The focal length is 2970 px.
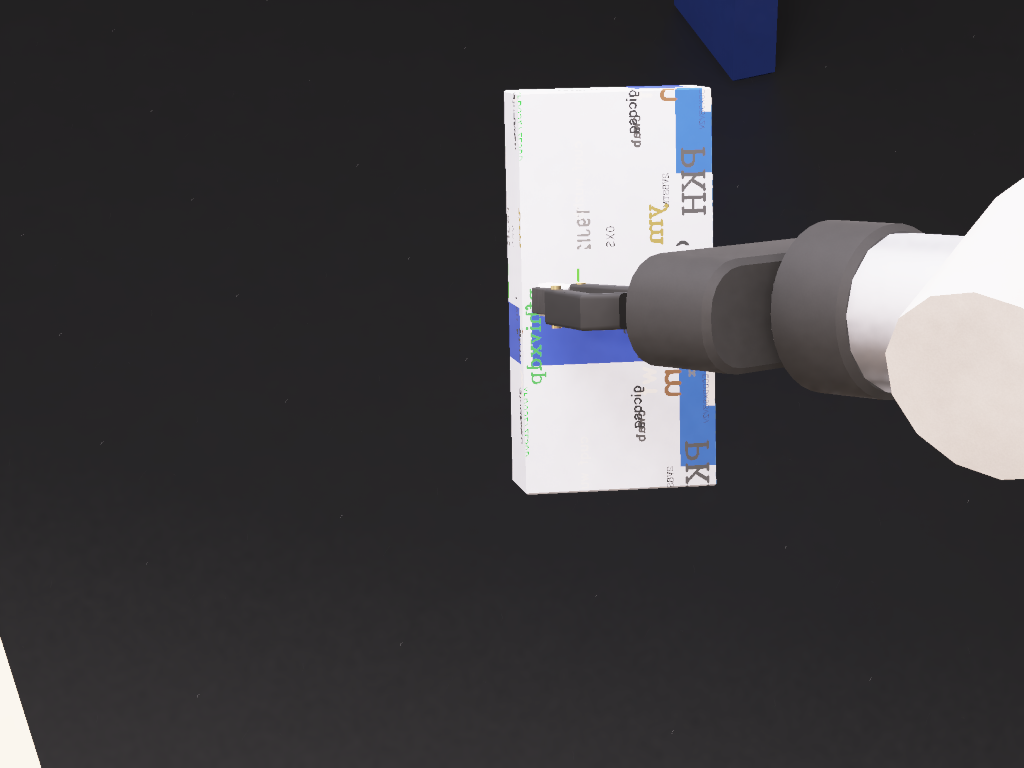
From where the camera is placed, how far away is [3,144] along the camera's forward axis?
129.24 inches

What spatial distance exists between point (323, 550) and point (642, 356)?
1512mm

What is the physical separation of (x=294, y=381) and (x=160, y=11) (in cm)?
73.9

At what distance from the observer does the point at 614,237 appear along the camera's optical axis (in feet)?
4.377

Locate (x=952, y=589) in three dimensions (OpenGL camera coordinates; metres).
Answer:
(0.398, -0.186, -2.679)

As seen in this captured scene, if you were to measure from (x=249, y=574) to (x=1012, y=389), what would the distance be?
64.51 inches

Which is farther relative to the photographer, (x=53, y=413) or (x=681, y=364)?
(x=53, y=413)

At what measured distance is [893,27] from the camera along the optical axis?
3.440m

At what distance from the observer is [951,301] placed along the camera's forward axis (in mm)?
1135

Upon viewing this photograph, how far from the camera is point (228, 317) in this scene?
3.023m

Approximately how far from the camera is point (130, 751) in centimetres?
253.8

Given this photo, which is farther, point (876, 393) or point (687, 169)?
point (687, 169)

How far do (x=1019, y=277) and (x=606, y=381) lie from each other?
0.261 m

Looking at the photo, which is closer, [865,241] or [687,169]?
[865,241]

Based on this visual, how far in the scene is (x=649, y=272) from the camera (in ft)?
4.078

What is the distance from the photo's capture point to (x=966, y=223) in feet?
10.262

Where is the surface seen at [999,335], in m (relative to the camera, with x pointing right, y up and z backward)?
(0.186, 0.019, -1.132)

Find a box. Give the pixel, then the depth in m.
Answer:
(597, 227), 1.332 m
